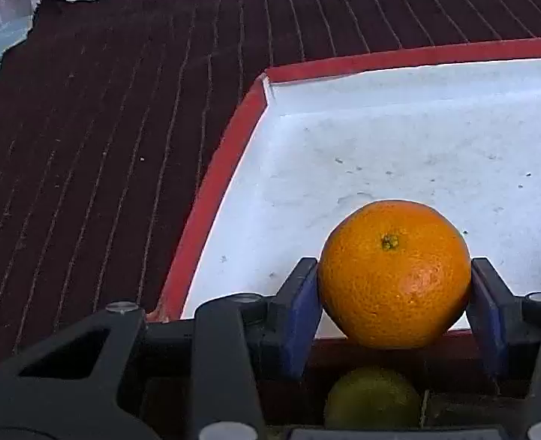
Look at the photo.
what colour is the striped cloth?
it's a dark brownish colour with lighter stripes.
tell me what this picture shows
a gripper is holding an orange citrus fruit in front of a white tray with a red rim, on a dark striped cloth.
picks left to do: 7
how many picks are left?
there are 7 picks left.
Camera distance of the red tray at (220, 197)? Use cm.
27.6 cm
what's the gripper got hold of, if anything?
it's holding an orange citrus fruit that looks like a mandarin.
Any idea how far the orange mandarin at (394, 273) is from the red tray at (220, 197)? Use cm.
15.9 cm
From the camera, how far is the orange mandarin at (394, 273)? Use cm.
12.7 cm
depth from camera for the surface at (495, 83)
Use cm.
30.7 cm
